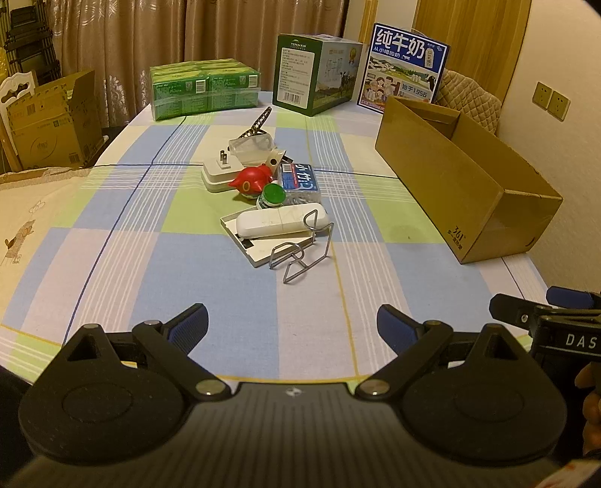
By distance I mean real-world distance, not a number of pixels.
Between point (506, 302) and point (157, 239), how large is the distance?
1.192 feet

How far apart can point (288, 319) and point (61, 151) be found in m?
1.242

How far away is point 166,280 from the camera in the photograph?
0.281m

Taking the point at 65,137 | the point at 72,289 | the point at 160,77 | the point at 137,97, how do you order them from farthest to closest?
the point at 137,97 > the point at 65,137 > the point at 160,77 > the point at 72,289

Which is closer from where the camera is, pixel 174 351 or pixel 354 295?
pixel 174 351

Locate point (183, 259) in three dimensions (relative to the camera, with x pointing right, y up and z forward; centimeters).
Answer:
(-12.7, -2.3, 30.5)

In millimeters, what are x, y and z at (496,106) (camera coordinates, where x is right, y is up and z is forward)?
(761, 499, 760)

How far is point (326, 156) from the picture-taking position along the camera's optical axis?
0.519m

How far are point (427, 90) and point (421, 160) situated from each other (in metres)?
0.401

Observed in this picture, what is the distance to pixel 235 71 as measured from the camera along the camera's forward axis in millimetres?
600

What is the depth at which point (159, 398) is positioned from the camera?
5.1 cm

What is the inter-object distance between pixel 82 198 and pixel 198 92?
36.3cm

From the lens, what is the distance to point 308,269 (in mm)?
318

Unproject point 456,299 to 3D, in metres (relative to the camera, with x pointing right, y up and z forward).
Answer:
(0.205, -0.076, 0.306)

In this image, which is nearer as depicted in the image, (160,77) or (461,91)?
(160,77)

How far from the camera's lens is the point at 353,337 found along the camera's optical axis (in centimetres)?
26.2

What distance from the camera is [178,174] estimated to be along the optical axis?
1.398 ft

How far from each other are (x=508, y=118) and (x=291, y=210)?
3.518ft

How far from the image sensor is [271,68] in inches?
54.77

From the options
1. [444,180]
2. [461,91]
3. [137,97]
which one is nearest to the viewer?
[444,180]

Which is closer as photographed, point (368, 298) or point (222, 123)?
point (368, 298)

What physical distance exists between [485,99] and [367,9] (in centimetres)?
63.5

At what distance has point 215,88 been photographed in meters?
0.575
